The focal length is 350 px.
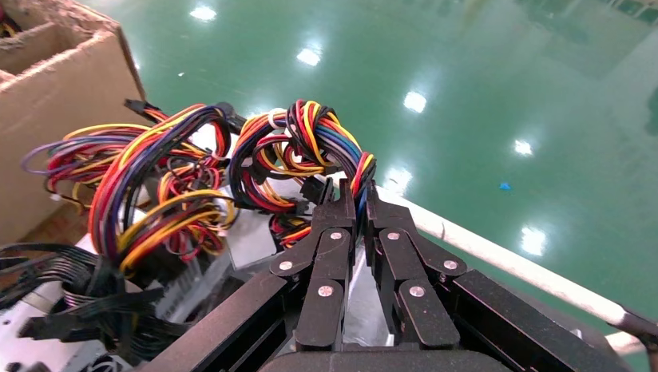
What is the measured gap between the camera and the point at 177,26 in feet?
6.42

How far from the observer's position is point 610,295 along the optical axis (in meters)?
1.66

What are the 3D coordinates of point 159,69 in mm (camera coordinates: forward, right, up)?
(1719, -834, 576)

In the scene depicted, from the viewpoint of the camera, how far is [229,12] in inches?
86.00

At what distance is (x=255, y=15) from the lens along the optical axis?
224.6 cm

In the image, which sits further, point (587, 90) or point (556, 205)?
point (587, 90)

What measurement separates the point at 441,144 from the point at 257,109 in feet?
3.42

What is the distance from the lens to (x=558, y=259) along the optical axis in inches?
67.30

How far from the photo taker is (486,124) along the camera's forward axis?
224.9 centimetres

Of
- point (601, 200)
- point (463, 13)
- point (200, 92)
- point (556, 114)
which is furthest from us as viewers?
point (463, 13)

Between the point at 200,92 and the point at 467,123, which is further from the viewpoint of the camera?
the point at 467,123

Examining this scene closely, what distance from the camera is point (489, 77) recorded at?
2634mm

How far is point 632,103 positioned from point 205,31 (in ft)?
11.89

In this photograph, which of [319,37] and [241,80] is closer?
[241,80]

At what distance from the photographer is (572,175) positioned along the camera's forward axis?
7.141 ft

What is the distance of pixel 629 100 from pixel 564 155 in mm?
1559

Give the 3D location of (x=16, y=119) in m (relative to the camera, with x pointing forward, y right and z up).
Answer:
(0.304, -0.271, 0.058)

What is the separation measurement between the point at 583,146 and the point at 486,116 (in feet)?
2.56

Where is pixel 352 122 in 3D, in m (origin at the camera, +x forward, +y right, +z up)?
(1.888, 0.128, 0.343)

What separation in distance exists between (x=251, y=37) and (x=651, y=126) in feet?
10.97

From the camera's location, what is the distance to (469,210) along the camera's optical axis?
173.9 cm

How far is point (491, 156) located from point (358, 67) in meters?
0.99

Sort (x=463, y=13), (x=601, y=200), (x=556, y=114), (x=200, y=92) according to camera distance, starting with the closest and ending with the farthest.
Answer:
(x=200, y=92), (x=601, y=200), (x=556, y=114), (x=463, y=13)
